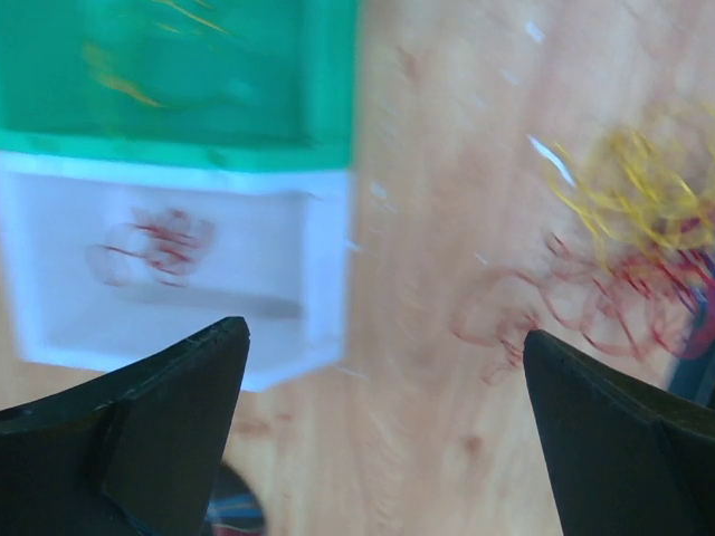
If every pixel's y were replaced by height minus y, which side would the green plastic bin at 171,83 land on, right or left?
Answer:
left
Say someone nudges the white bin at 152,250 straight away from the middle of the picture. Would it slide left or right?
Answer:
left
